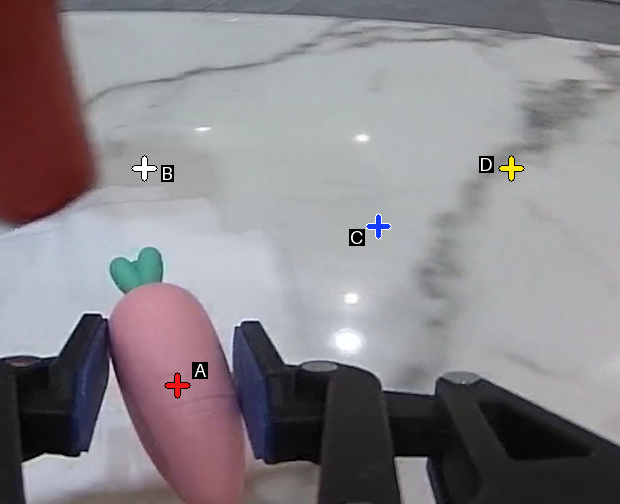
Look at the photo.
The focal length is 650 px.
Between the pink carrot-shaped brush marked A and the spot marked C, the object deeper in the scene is the spot marked C.
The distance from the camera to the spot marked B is 31 centimeters.
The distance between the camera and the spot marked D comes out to 31 centimeters.
